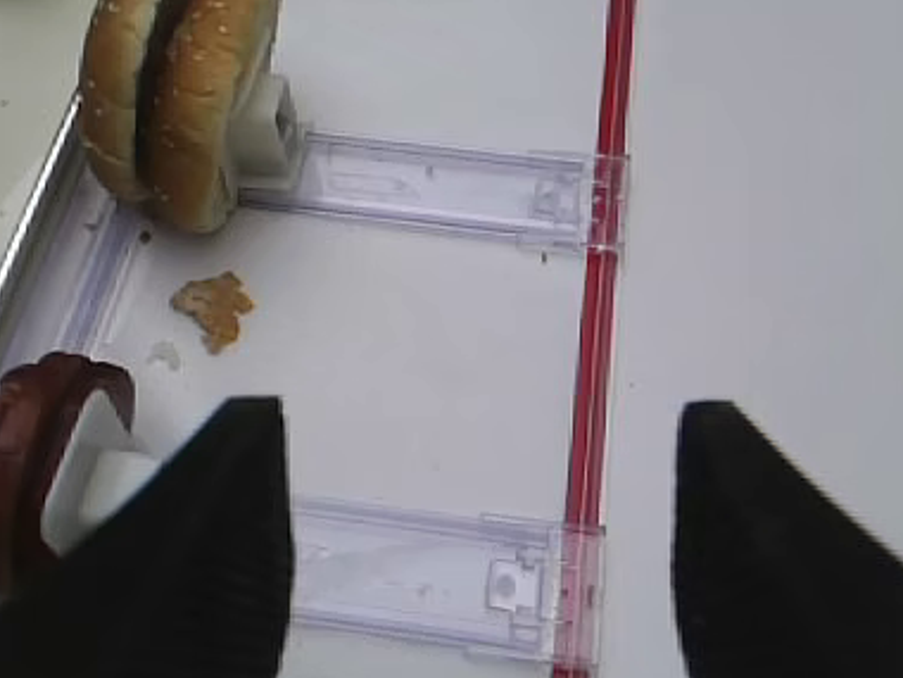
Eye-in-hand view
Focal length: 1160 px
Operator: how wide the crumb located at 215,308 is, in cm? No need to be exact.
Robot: It measures about 2 centimeters.
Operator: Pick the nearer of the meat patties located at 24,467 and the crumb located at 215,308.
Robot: The closer one is the meat patties.
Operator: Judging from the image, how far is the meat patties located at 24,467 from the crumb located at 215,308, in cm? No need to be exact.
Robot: Looks like 10 centimeters.
